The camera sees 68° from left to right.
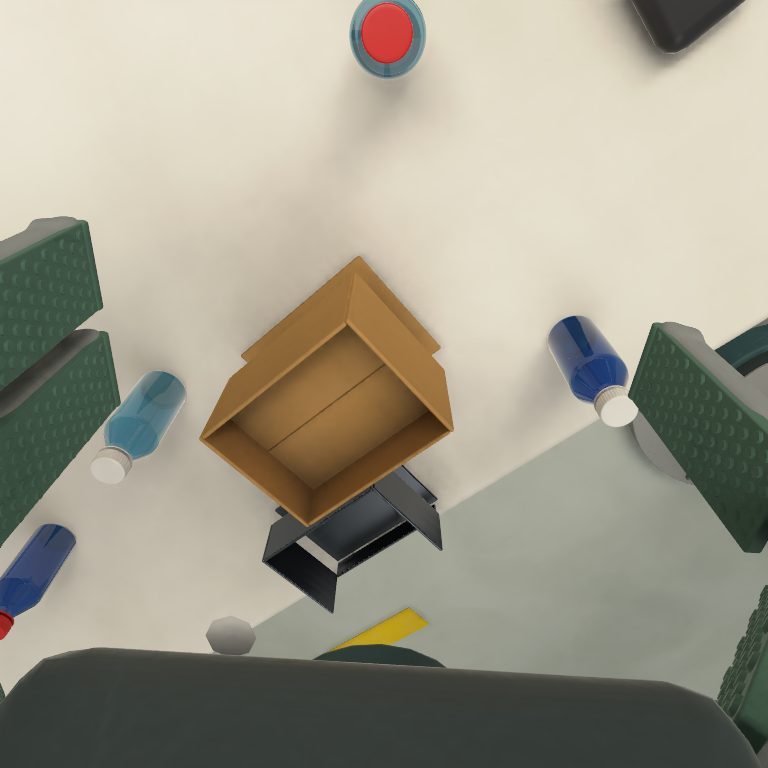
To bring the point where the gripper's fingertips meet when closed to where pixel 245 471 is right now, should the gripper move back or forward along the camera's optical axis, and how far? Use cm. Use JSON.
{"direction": "forward", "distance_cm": 20.3}

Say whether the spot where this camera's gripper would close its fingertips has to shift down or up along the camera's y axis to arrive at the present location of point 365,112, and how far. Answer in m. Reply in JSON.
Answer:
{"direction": "up", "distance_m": 0.165}

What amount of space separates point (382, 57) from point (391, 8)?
1.9 cm

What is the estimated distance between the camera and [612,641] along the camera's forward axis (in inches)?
70.69

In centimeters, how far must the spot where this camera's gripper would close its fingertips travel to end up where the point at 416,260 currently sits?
26.2

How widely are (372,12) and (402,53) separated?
0.021 meters

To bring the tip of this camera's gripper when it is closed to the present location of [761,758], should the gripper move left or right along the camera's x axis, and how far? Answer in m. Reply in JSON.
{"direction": "right", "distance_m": 0.047}

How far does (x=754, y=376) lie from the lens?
3.700 feet

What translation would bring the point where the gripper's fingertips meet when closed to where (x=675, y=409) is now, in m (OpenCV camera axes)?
(0.082, 0.021, -0.019)

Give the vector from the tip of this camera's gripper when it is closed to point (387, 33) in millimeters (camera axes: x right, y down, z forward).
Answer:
(4, -145, 82)

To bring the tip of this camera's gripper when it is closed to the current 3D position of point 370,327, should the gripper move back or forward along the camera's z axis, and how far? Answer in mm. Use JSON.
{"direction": "forward", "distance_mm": 167}

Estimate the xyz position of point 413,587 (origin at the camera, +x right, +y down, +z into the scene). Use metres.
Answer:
(0.087, 0.603, 1.683)

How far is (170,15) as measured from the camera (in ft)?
1.142

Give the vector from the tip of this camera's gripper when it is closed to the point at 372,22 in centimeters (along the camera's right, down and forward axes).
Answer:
(-0.3, -14.9, 8.0)

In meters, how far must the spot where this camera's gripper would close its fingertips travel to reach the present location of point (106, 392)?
0.086

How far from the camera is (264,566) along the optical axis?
1.934 feet

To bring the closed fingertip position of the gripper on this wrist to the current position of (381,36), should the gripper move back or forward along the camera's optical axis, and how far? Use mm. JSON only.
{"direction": "forward", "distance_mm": 83}

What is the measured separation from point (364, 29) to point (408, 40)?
0.020m

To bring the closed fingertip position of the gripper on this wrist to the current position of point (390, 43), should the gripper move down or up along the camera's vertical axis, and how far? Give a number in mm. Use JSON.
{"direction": "up", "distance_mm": 142}

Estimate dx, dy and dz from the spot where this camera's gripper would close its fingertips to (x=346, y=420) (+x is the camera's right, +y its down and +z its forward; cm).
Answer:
(-2.4, 3.9, 22.2)
